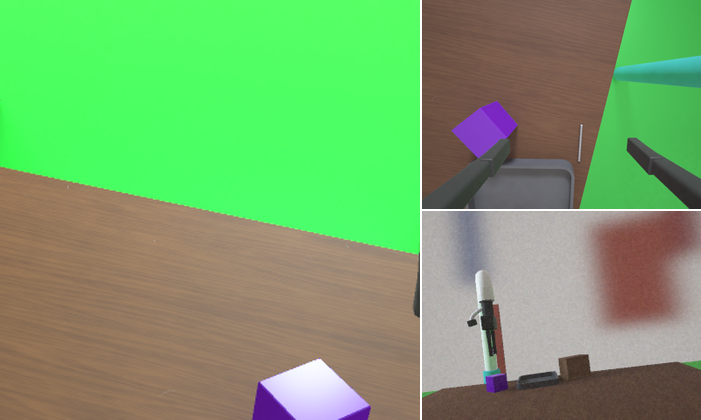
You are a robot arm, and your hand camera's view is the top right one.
Give me the depth of the block seen at (485, 127). (in cm)
19.7 centimetres
How far away from the viewer does the tray seen at (527, 186) sit? (in cm)
27.5 centimetres
depth check: the surface at (686, 89) beyond the surface at (439, 67)? (Y/N)
Y
the surface at (518, 180) further from lens than the surface at (602, 158)
(Y/N)
N
I want to know how far the surface at (630, 111) is from the camera. (in cm)
99.0 centimetres
